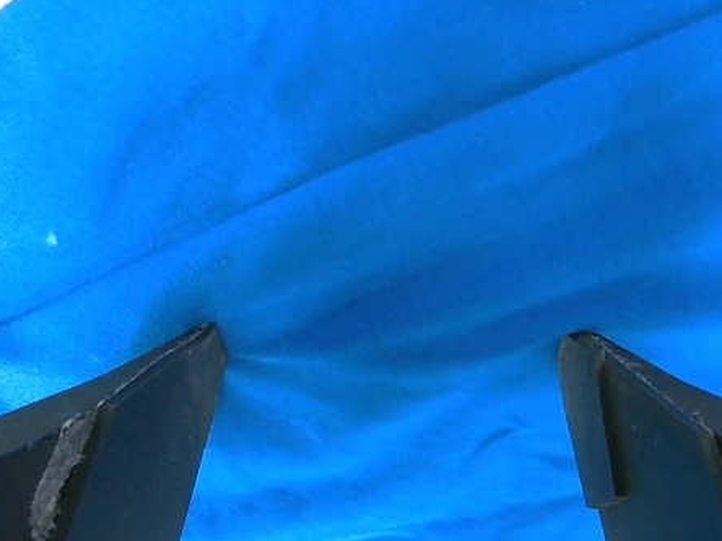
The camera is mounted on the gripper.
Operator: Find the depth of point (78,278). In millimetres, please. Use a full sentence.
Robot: In this image, the depth of point (78,278) is roughly 142 millimetres.
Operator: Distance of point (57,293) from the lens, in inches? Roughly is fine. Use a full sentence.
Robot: Along the camera's viewing axis, point (57,293) is 6 inches out.
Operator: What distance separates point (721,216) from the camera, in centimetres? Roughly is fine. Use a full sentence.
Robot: The estimated depth of point (721,216) from the camera is 13 centimetres.
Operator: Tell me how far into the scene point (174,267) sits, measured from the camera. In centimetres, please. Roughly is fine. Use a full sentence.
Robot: The depth of point (174,267) is 14 centimetres.
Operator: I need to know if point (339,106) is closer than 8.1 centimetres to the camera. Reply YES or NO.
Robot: NO.
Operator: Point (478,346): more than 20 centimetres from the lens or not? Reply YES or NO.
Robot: NO.
